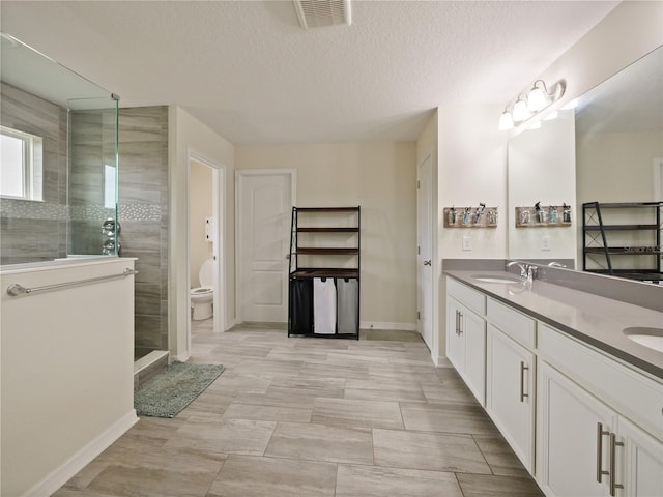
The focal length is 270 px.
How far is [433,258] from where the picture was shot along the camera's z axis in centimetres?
269

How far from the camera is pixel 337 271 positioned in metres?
3.58

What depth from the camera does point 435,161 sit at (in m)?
2.66

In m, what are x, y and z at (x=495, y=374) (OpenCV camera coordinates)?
(0.95, 0.72, 1.58)

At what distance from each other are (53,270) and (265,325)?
2684 mm

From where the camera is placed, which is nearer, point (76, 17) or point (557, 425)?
point (557, 425)

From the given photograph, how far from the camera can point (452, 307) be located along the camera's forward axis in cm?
240

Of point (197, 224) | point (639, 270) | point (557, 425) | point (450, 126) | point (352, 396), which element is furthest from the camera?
point (197, 224)

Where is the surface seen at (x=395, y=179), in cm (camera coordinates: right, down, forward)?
(84, -90, 360)

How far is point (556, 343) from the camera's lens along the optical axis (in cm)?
108

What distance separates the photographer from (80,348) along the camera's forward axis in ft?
4.68

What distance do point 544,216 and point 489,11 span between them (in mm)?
1417

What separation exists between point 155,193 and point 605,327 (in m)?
3.25

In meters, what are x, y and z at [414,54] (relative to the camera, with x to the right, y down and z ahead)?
(0.56, -1.30, 1.84)

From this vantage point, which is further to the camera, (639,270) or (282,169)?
(282,169)

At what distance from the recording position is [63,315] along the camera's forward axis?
134 cm

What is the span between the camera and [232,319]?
145 inches

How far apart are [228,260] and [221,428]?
2.24 m

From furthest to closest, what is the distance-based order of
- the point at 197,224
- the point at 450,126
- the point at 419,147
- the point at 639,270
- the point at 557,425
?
the point at 197,224, the point at 419,147, the point at 450,126, the point at 639,270, the point at 557,425

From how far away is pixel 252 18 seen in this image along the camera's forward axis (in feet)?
5.08

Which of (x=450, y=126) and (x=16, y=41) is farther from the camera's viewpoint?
(x=450, y=126)

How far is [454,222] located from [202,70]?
2425mm

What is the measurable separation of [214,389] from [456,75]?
3.07 meters
